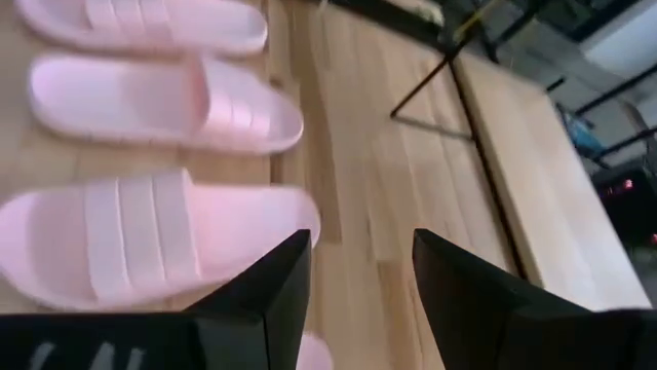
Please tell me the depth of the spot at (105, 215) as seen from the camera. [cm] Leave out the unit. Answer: 24.2
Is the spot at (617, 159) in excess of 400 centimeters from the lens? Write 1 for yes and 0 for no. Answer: 0
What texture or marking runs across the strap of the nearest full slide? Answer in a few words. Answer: Raised parallel bands with grooves
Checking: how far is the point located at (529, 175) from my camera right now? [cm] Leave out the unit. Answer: 37.6
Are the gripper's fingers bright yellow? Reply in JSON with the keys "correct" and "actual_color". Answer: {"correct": false, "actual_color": "black"}
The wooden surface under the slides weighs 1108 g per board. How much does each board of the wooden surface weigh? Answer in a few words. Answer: 1108 g
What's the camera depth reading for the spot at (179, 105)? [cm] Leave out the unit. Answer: 33.3
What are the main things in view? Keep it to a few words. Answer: Slide sandals, wooden surface, black gripper fingers
